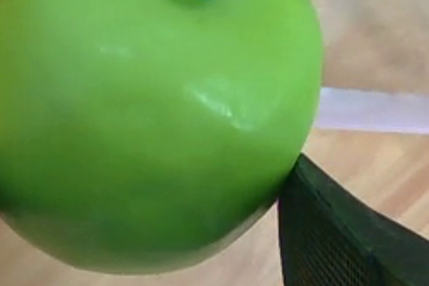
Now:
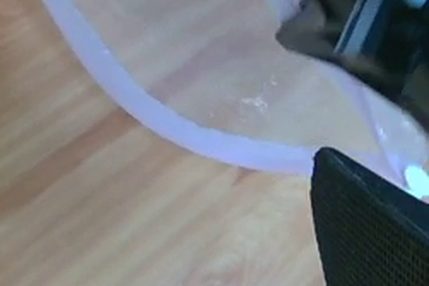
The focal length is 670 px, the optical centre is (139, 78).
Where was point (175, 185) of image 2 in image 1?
hidden
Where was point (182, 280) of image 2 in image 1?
hidden
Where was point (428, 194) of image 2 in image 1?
out of view
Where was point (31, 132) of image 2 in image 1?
out of view
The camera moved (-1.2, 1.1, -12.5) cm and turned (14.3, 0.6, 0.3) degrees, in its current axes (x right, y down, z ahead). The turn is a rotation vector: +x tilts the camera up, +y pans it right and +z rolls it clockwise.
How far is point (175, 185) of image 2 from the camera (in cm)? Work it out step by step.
In image 1: hidden, so can't triangulate
Estimated depth ≈ 36.8 cm
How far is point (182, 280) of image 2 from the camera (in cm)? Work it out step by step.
In image 1: hidden, so can't triangulate
Estimated depth ≈ 35.3 cm
